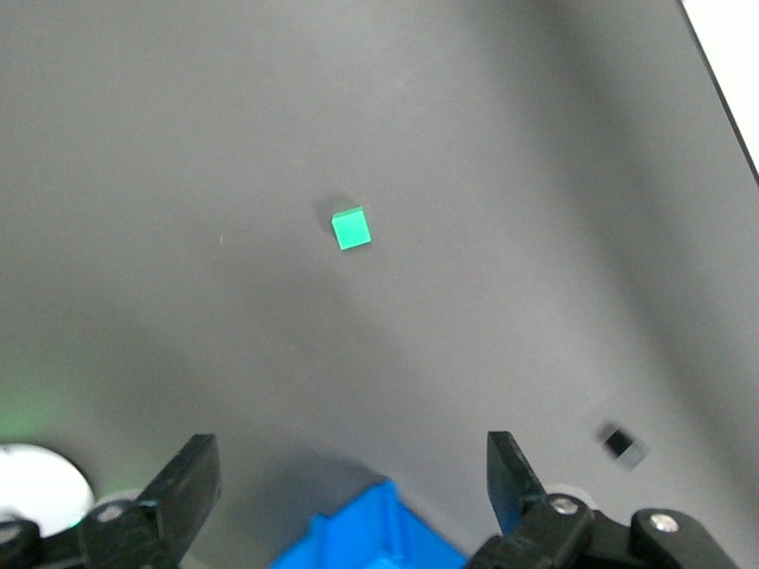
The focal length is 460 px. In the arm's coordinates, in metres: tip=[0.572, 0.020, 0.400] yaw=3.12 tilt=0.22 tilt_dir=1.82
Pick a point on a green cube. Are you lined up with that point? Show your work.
Green cube: at (351, 230)
Spot straight below the gripper: (353, 242)
Error right in the image: about -0.001 m
Error up in the image: about 0.014 m
Image right, in the arm's axes = (cos(yaw), sin(yaw)) = (cos(3.12), sin(3.12)) = (-1.000, 0.022)
Image up, in the arm's axes = (-sin(yaw), cos(yaw)) = (-0.022, -1.000)
Move = error right * image right + error up * image up = -0.001 * (-1.000, 0.022) + 0.014 * (-0.022, -1.000) = (0.001, -0.014) m
Goal = tip + move = (0.572, 0.020) + (0.001, -0.014) = (0.573, 0.006) m
Length of the move = sqrt(0.001^2 + (-0.014)^2) = 0.014 m
Lined up (within 0.02 m)? 0.014 < 0.02, so yes
